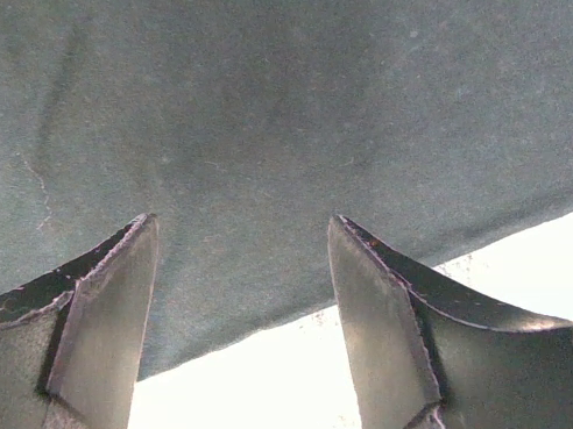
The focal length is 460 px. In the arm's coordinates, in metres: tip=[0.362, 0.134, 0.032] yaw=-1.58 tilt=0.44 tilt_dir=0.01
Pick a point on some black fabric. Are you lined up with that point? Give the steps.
Black fabric: at (246, 63)
Where the gripper would land: (242, 195)
Error right in the picture ≈ 0.003 m
Error up in the picture ≈ 0.050 m
Picture right, in the arm's axes = (cos(yaw), sin(yaw)) = (cos(-1.58), sin(-1.58)) = (-0.009, -1.000)
Picture up, in the arm's axes = (-sin(yaw), cos(yaw)) = (1.000, -0.009)
Move = error right · picture right + error up · picture up = 0.003 · (-0.009, -1.000) + 0.050 · (1.000, -0.009) = (0.050, -0.003) m
New position = tip + move = (0.362, 0.134) + (0.050, -0.003) = (0.412, 0.131) m
Length of the move = √(0.050² + (-0.003)²) = 0.050 m
Lined up (within 0.02 m)? 0.050 ≥ 0.02, so no
